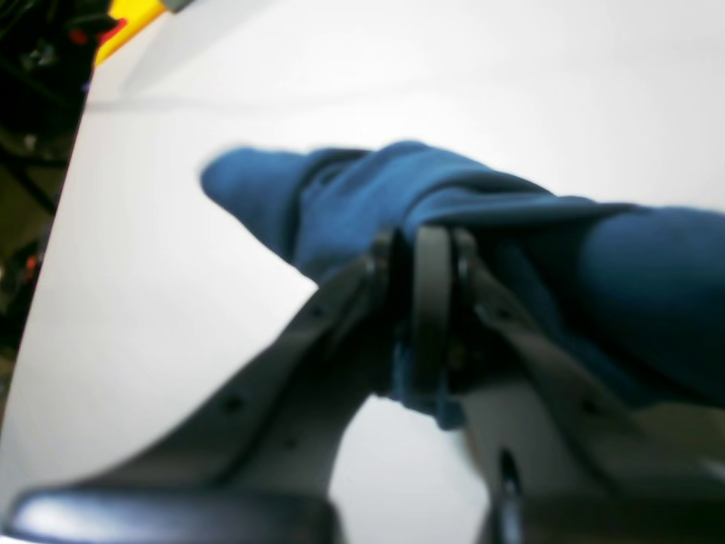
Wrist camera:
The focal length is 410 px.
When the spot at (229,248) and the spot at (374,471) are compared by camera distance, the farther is the spot at (229,248).
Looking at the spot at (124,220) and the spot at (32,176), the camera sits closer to the spot at (124,220).
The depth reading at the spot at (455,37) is 0.302 m.
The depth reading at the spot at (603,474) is 0.047 m.
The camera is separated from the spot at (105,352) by 0.375 m.
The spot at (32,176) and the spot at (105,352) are 1.503 m apart.
